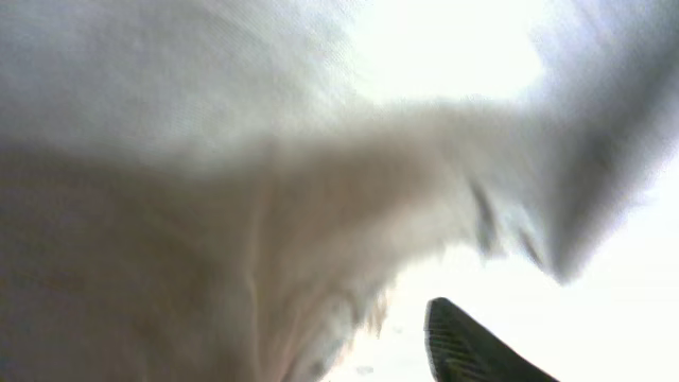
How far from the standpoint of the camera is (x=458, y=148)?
15.6 centimetres

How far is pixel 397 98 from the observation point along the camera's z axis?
15.8 cm

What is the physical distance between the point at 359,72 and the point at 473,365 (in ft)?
0.426

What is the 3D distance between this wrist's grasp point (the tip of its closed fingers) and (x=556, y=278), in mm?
119

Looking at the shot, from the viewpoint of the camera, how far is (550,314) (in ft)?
0.528

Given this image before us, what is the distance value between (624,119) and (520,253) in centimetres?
7.4

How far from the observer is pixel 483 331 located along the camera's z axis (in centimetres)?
7.1

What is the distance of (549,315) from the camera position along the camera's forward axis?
16.1cm

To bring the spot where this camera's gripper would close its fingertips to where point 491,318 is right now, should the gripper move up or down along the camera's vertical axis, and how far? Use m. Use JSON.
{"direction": "down", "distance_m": 0.029}

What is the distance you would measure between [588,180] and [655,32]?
3.02 inches

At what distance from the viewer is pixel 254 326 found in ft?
0.512

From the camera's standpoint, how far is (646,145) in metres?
0.147

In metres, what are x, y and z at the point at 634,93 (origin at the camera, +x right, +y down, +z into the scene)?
(0.135, -0.043, 0.154)

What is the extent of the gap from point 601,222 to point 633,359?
2.49 inches

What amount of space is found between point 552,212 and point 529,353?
0.238ft

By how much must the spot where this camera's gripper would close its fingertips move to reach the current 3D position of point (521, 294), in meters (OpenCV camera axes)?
(0.088, 0.015, 0.067)

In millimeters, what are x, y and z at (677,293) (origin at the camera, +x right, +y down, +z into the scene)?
(149, 45, 150)

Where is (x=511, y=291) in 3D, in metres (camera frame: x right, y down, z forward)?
(0.083, 0.048, 0.162)

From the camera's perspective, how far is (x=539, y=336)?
164 millimetres

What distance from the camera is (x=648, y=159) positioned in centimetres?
14.7
